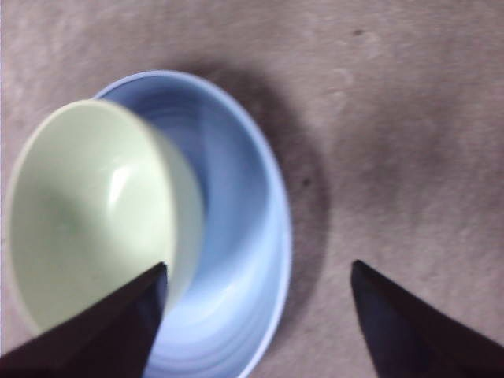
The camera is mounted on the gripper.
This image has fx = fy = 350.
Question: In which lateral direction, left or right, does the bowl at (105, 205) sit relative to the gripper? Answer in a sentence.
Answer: Measured against the claw, the bowl at (105, 205) lies left.

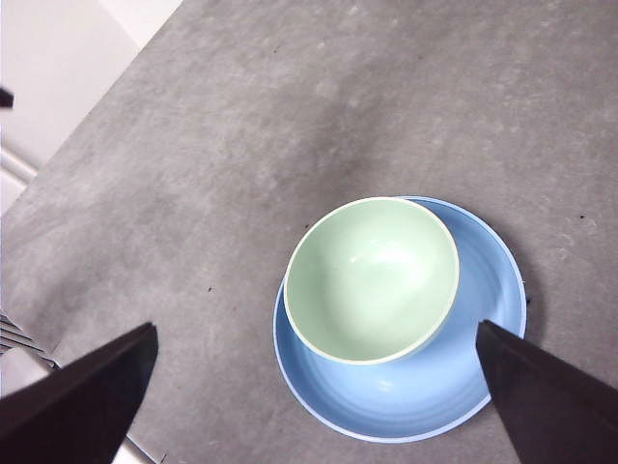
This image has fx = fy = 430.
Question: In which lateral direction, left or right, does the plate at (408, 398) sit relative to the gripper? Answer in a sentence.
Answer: Measured against the claw, the plate at (408, 398) lies right.

